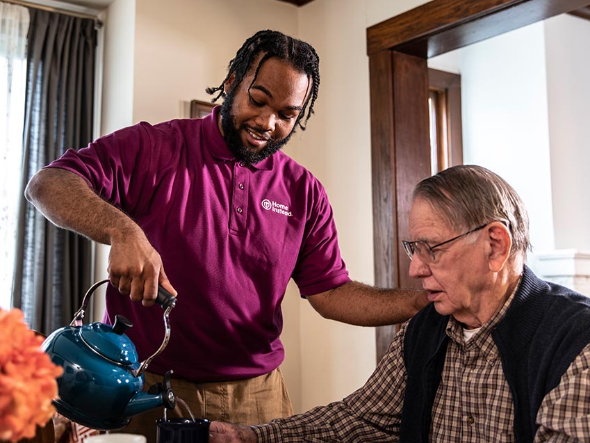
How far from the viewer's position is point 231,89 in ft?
6.51

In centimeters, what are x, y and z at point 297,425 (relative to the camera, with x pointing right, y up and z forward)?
(0, -42, 155)

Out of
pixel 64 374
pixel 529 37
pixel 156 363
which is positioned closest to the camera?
pixel 64 374

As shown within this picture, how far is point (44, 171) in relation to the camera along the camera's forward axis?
1.60 meters

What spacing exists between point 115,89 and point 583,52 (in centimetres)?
270

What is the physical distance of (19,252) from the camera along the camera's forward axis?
3.15 m

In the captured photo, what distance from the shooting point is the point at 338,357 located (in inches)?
131

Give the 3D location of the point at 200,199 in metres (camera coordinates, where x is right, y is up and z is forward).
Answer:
(-0.24, 0.05, 1.87)

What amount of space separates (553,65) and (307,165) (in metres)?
1.64

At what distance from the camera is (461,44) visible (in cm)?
311

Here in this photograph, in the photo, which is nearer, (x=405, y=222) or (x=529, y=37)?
(x=405, y=222)

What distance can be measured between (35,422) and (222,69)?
273cm

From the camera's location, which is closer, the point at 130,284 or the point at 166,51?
the point at 130,284

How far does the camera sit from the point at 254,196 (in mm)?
1953

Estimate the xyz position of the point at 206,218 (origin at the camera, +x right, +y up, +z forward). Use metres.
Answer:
(-0.22, 0.01, 1.86)

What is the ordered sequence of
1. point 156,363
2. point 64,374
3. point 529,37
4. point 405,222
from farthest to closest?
point 529,37 → point 405,222 → point 156,363 → point 64,374

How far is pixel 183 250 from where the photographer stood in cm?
181

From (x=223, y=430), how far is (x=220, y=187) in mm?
679

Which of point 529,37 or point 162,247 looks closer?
point 162,247

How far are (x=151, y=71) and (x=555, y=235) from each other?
232cm

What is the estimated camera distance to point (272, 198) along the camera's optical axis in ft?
6.51

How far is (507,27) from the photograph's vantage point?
2.91 m

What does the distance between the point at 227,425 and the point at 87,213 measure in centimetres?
50
